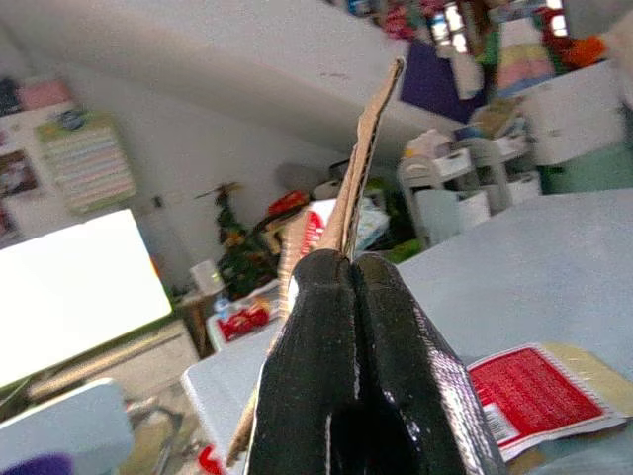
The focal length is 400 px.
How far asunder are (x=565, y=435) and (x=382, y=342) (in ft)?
0.759

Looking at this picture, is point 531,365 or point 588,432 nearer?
point 588,432

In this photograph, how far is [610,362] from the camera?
0.286 meters

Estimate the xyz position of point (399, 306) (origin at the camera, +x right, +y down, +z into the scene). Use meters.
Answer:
(0.014, 0.013, 0.071)

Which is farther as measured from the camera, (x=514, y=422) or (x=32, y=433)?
(x=32, y=433)

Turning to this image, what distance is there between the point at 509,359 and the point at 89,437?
0.929 meters

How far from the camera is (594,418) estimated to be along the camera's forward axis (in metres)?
0.235

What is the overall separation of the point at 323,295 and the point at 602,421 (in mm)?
249

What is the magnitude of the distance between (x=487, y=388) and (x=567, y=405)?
0.049 m

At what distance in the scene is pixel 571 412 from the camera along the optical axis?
24.3 cm

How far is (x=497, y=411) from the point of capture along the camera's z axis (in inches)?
10.15

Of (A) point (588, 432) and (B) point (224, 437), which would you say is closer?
(A) point (588, 432)

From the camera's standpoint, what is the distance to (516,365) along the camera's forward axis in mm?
295

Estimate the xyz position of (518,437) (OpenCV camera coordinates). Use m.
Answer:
(0.116, 0.119, 0.233)

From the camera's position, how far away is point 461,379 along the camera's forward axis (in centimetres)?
6.3

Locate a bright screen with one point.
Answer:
[80, 291]

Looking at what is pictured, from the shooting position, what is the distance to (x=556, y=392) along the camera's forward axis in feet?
0.853

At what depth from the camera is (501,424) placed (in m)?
0.246
